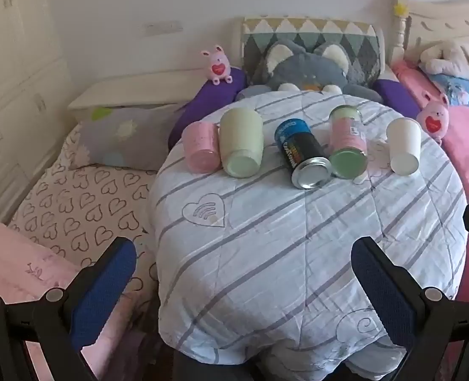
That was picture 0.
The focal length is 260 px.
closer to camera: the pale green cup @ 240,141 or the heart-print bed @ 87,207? pale green cup
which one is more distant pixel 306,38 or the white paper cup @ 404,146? pixel 306,38
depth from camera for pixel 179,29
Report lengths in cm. 128.2
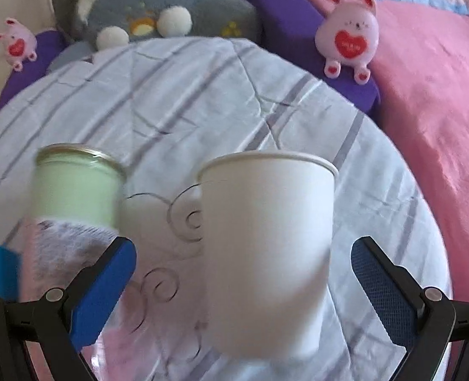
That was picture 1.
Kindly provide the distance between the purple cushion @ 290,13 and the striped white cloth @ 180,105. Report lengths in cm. 46.4
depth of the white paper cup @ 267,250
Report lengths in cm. 10.0
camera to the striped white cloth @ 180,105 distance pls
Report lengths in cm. 20.5
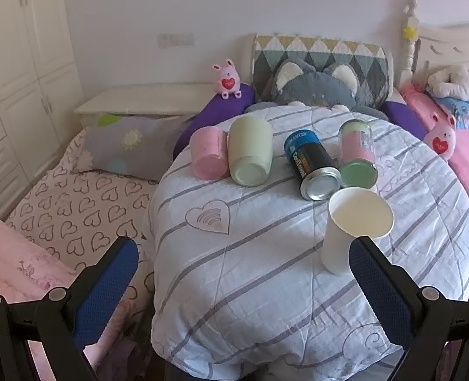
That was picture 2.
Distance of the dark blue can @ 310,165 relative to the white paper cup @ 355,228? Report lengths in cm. 14.0
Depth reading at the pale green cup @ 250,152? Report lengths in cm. 38.3
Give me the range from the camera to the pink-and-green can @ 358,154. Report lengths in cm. 35.7
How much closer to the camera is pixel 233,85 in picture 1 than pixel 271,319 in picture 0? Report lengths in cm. 5.8
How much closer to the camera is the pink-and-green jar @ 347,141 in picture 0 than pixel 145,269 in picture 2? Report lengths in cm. 42.9
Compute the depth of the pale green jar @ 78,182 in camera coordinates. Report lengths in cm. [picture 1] 12.1
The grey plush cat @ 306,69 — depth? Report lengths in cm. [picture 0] 96.4
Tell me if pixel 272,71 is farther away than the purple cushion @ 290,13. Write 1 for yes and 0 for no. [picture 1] 0
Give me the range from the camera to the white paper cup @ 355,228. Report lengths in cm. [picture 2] 23.8
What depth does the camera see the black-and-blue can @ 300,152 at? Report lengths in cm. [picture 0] 36.6
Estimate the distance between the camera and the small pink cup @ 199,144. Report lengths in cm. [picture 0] 41.2
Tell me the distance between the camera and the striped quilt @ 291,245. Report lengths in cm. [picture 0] 32.5
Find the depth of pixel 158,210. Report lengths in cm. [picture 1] 17.0
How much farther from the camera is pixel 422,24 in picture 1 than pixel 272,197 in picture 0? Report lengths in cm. 10.1
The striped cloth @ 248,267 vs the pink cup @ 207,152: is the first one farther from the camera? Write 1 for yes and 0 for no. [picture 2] 0
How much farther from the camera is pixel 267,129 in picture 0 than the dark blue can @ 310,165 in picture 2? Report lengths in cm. 15.0
